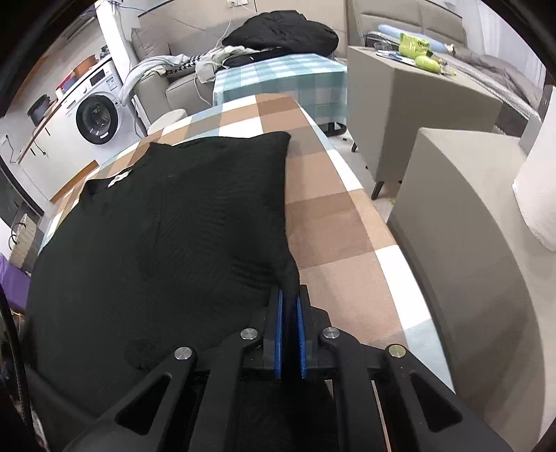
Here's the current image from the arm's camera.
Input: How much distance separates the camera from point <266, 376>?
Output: roughly 6.4 centimeters
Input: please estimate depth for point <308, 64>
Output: roughly 92.3 centimeters
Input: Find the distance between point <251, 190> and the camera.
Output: roughly 19.6 centimeters
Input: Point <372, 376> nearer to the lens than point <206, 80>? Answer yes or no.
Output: yes
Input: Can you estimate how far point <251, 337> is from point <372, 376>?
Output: roughly 5.0 centimeters
